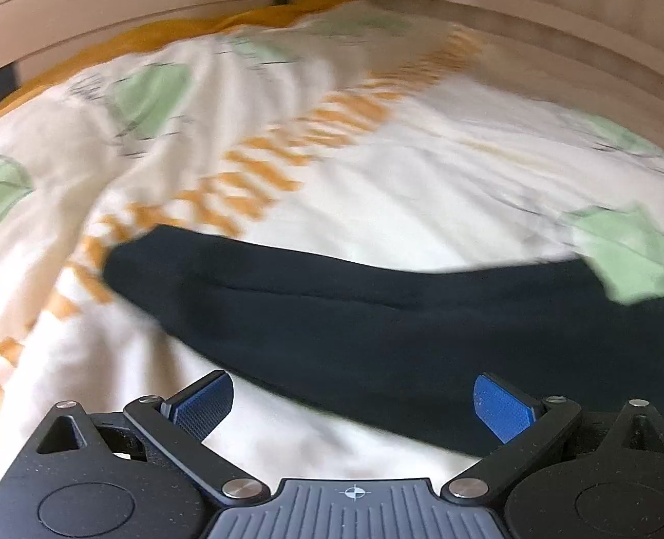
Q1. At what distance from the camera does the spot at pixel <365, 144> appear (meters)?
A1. roughly 0.412 meters

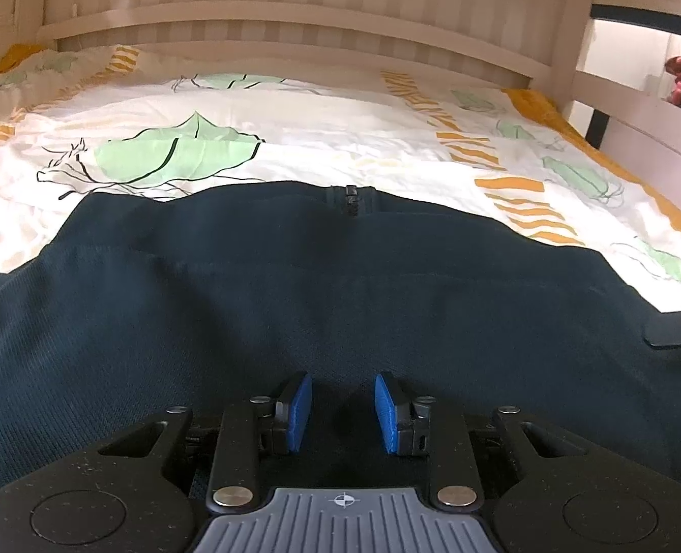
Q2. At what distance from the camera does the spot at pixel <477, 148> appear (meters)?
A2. roughly 0.543 meters

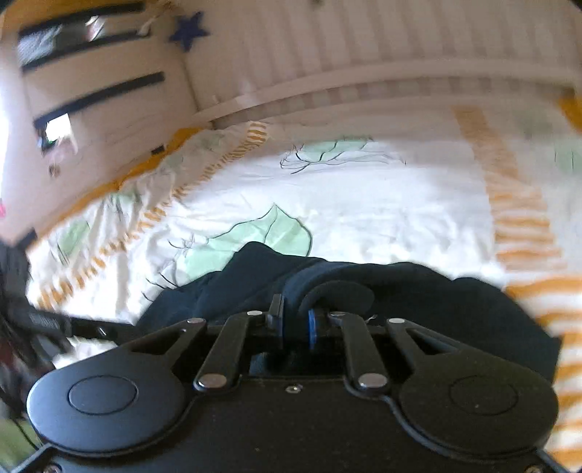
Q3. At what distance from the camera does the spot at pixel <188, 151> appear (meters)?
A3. roughly 1.025 meters

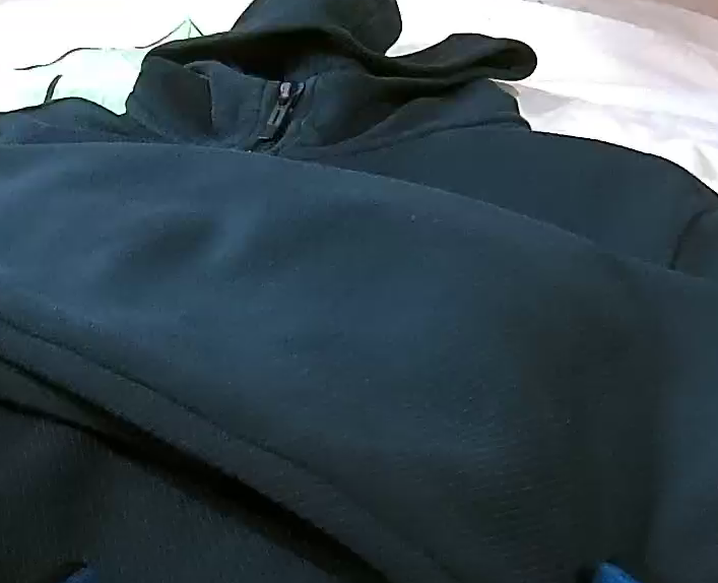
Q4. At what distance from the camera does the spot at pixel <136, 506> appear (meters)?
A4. roughly 0.128 meters

